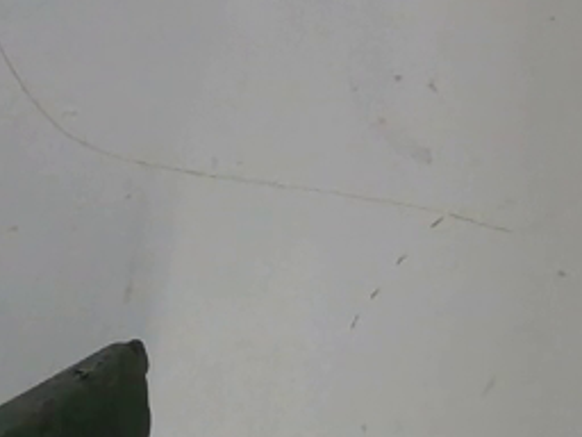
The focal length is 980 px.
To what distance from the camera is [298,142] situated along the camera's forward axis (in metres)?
0.30

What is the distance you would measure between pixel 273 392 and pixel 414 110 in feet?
0.36

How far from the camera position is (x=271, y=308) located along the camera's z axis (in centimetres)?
28.0

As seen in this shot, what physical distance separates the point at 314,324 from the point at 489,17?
0.466 ft

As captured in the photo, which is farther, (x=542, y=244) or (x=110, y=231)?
(x=542, y=244)

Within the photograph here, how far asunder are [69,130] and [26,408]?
17.2 centimetres

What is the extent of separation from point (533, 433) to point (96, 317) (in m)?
0.13

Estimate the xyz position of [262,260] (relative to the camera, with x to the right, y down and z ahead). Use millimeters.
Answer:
(-7, 12, 286)

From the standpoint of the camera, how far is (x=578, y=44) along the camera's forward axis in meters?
0.36

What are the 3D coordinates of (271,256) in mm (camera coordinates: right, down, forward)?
(-5, 11, 287)

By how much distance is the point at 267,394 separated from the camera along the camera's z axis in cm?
27.0

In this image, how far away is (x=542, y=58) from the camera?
1.165 feet

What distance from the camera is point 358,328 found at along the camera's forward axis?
28.6cm

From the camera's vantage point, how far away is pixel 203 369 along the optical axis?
0.878 ft

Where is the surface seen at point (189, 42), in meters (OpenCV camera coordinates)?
(-0.029, -0.053, 0.306)

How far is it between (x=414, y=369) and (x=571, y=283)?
0.07m

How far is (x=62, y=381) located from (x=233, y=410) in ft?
0.46

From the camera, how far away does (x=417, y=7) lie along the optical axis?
1.126 ft

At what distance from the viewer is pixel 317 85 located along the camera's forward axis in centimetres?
31.6

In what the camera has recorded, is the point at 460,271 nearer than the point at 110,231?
No
